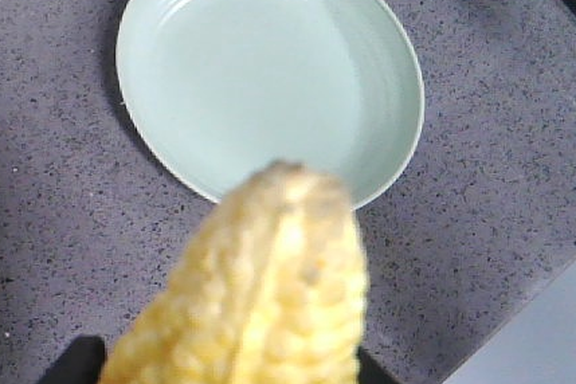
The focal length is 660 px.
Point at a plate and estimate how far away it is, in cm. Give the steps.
Location: (262, 55)
Edges: (117, 64), (421, 75)
Size in pixels = √((421 - 117)² + (75 - 64)²) = 304 px
Actual size ≈ 19.7 cm
Depth = focal length · actual size / size in pixels = 660 · 19.7 / 304 = 42.8 cm
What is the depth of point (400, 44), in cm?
44.3
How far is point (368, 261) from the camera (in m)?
0.41
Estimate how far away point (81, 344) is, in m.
0.11
